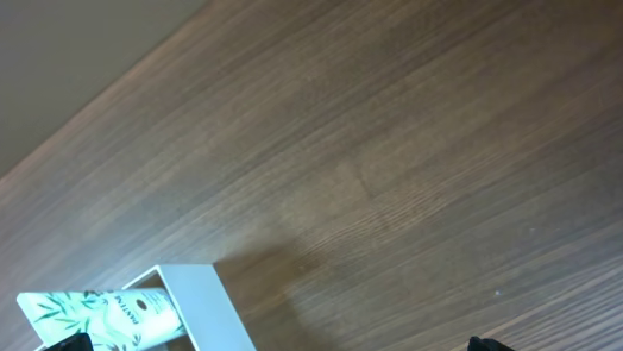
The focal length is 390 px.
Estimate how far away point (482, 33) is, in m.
0.398
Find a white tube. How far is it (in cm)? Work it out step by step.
Position in the image: (128, 319)
Edge pixels: (35, 330), (181, 324)
Size in pixels = √((181 − 35)² + (330 − 324)²) = 146 px
Real size ≈ 12.3 cm
Depth = focal length × real size ÷ size in pixels = 390 × 12.3 ÷ 146 = 32.9 cm
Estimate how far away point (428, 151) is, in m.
0.400
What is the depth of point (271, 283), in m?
0.436
